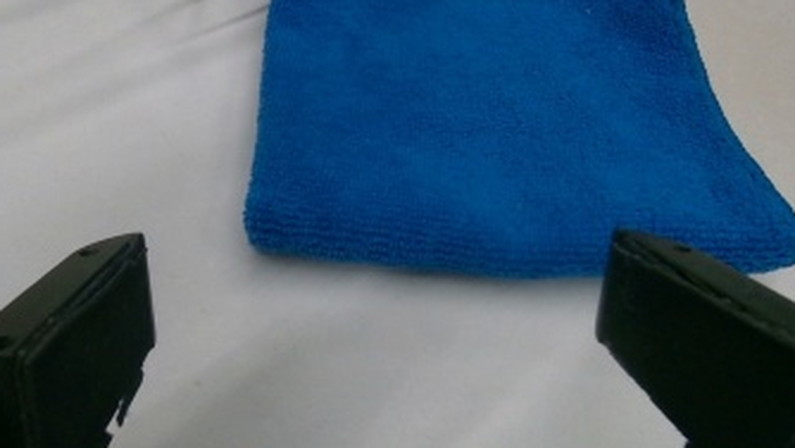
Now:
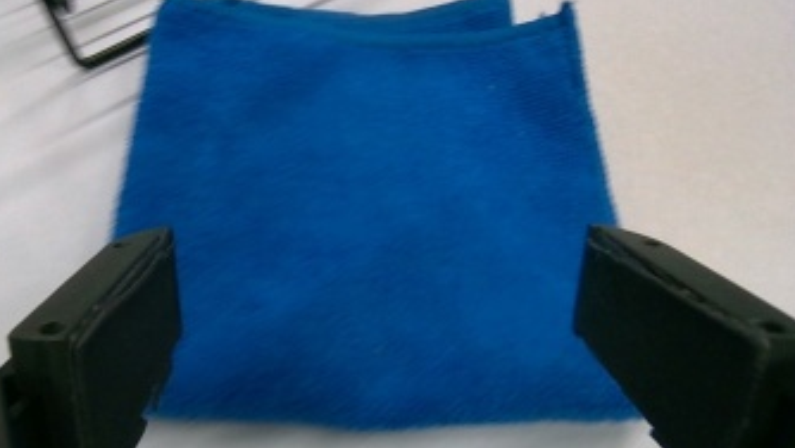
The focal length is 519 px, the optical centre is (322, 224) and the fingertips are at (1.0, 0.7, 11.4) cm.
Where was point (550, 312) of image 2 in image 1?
[673, 180]
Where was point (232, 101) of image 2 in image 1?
[355, 8]
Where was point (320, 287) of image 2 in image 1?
[456, 154]
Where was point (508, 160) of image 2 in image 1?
[611, 68]
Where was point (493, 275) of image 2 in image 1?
[614, 152]
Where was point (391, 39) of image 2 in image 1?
out of view
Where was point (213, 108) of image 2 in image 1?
[338, 13]
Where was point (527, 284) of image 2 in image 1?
[646, 160]
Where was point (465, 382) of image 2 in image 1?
[608, 227]
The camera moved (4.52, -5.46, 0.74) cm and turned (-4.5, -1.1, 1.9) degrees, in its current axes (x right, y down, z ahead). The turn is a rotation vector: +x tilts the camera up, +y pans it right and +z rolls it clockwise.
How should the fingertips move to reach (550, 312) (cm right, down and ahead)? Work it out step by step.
In image 1: (673, 180)
Lens distortion: small
Corrected for the turn = (673, 180) rotated by (4.5, 1.1, -1.9) degrees = (689, 126)
Shift in y = 126 - 312 = -186 px
Pixels from centre = 126 - 224 = -98 px
Depth = (focal length * move down - pixels from centre * move ahead) / shift = (519 * (-5.46) - (-98) * 0.74) / (-186) = (-2833.74 - (-72.52)) / (-186) = -2761.22 / (-186) = 14.8 cm
Right of the camera = (x - centre x) * depth / focal length = (550 - 322) * 14.8 / 519 = 6.5 cm
Down from the camera = (y - centre y) * depth / focal length = (312 - 224) * 14.8 / 519 = 2.5 cm
Offset = (right, down, depth) - fingertips = (6.5, 2.5, 14.8) - (1.0, 0.7, 11.4) = (5.5, 1.8, 3.4) cm
Between the fingers? no
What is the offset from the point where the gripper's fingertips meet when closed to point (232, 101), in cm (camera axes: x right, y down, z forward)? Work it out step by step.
In image 1: (355, 8)
Lens distortion: small
Corrected for the turn = (355, 8) rotated by (4.5, 1.1, -1.9) degrees = (358, -43)
Shift in y = -43 - 101 = -144 px
Pixels from centre = -43 - 224 = -267 px
Depth = (focal length * move down - pixels from centre * move ahead) / shift = (519 * (-5.46) - (-267) * 0.74) / (-144) = (-2833.74 - (-197.58)) / (-144) = -2636.16 / (-144) = 18.3 cm
Right of the camera = (x - centre x) * depth / focal length = (232 - 322) * 18.3 / 519 = -3.2 cm
Down from the camera = (y - centre y) * depth / focal length = (101 - 224) * 18.3 / 519 = -4.3 cm
Offset = (right, down, depth) - fingertips = (-3.2, -4.3, 18.3) - (1.0, 0.7, 11.4) = (-4.2, -5.0, 6.9) cm
Between the fingers? no
